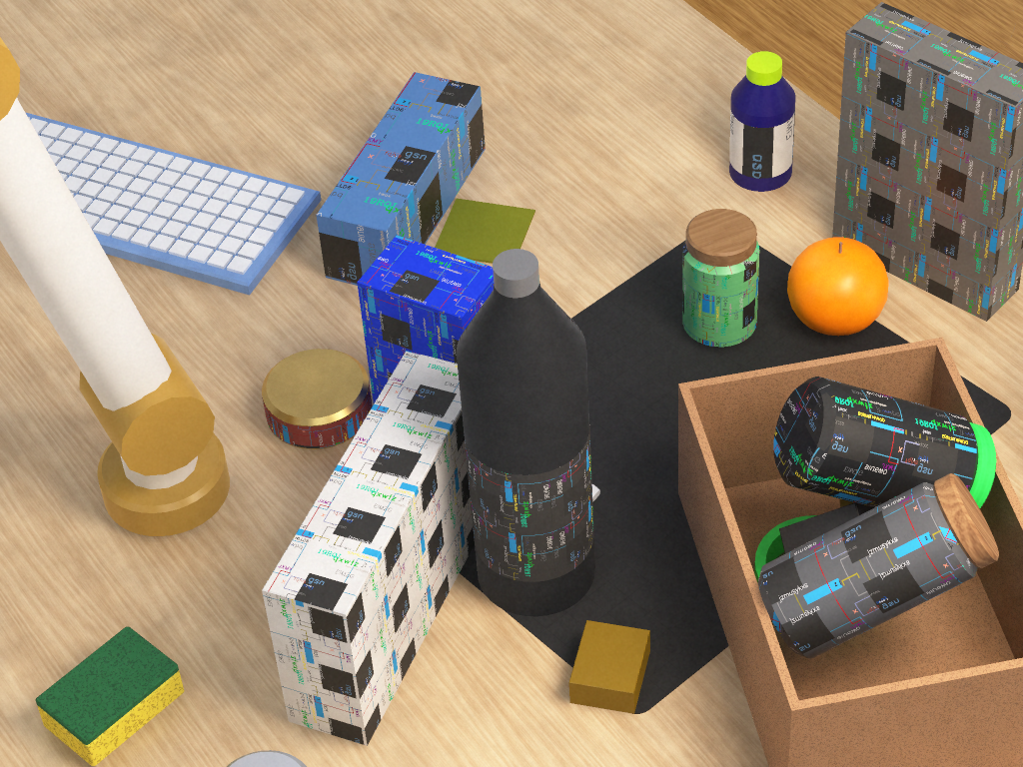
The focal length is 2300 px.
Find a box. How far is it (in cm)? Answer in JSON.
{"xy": [403, 175], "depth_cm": 192.9}
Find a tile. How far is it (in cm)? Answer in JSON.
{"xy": [484, 230], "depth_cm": 198.1}
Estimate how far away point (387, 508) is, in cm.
156.8
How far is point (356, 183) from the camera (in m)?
1.925
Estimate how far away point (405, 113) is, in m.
1.986
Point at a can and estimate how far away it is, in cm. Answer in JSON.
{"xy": [316, 398], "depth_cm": 180.4}
